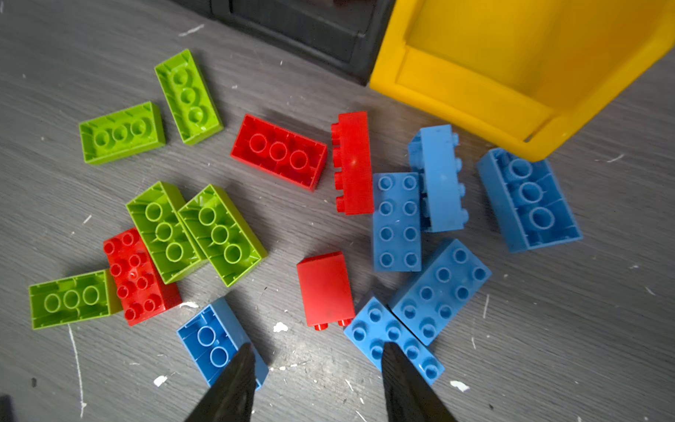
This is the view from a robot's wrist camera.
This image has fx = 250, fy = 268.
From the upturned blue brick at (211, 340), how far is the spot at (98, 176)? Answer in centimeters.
16.3 centimeters.
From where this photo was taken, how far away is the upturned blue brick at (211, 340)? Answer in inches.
6.8 inches.
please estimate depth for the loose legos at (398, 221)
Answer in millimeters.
173 millimeters.
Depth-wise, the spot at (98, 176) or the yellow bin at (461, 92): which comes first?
The yellow bin at (461, 92).
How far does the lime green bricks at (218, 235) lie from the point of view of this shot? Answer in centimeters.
17.6 centimeters.
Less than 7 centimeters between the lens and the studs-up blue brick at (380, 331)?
Nope.
